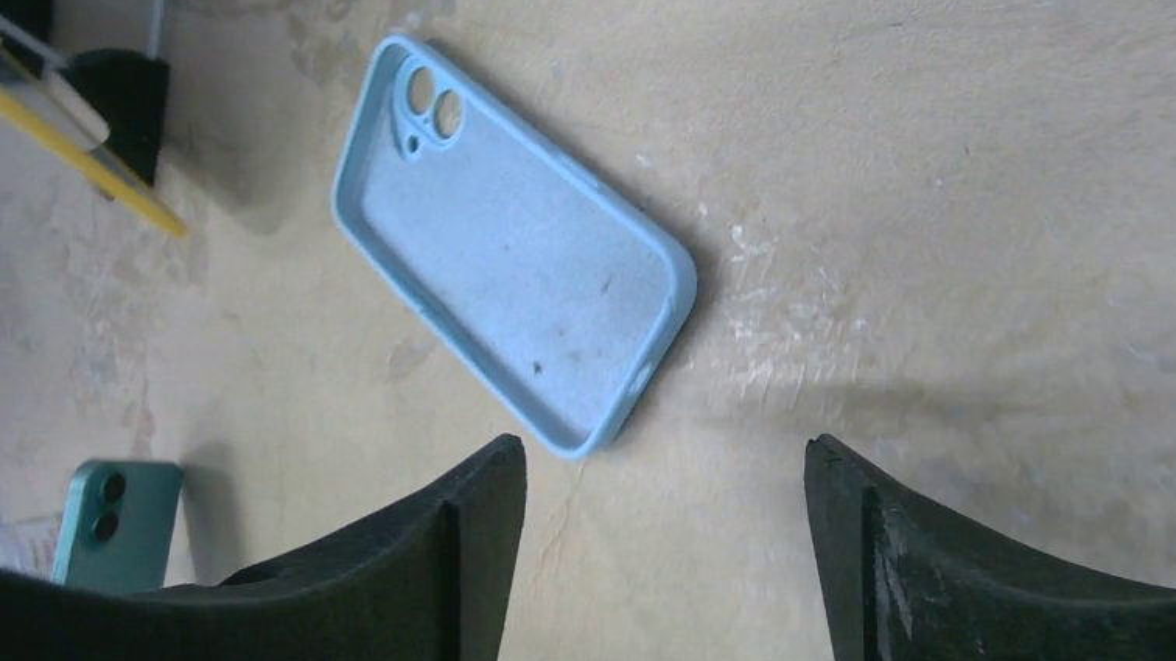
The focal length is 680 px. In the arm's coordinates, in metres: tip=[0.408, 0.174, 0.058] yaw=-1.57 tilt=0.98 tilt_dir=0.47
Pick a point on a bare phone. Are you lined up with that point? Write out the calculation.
Bare phone: at (117, 528)
Where the gripper would land if lowered vertically: (751, 427)
Error right in the picture ≈ -0.312 m
Error up in the picture ≈ -0.067 m
Picture right, in the arm's axes = (cos(yaw), sin(yaw)) = (cos(-1.57), sin(-1.57)) = (0.001, -1.000)
Picture up, in the arm's axes = (-sin(yaw), cos(yaw)) = (1.000, 0.001)
Move = error right × picture right + error up × picture up = -0.312 × (0.001, -1.000) + (-0.067) × (1.000, 0.001) = (-0.067, 0.312) m
Goal = tip + move = (0.408, 0.174) + (-0.067, 0.312) = (0.341, 0.486) m
Distance to move = √((-0.067)² + 0.312²) = 0.319 m
Lined up (within 0.02 m)? 0.319 ≥ 0.02, so no
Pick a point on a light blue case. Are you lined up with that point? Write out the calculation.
Light blue case: at (529, 263)
Where the gripper would land if lowered vertically: (751, 427)
Error right in the picture ≈ -0.075 m
Error up in the picture ≈ 0.048 m
Picture right, in the arm's axes = (cos(yaw), sin(yaw)) = (cos(-1.57), sin(-1.57)) = (0.001, -1.000)
Picture up, in the arm's axes = (-sin(yaw), cos(yaw)) = (1.000, 0.001)
Move = error right × picture right + error up × picture up = -0.075 × (0.001, -1.000) + 0.048 × (1.000, 0.001) = (0.048, 0.075) m
Goal = tip + move = (0.408, 0.174) + (0.048, 0.075) = (0.456, 0.249) m
Distance to move = √(0.048² + 0.075²) = 0.089 m
Lined up (within 0.02 m)? 0.089 ≥ 0.02, so no
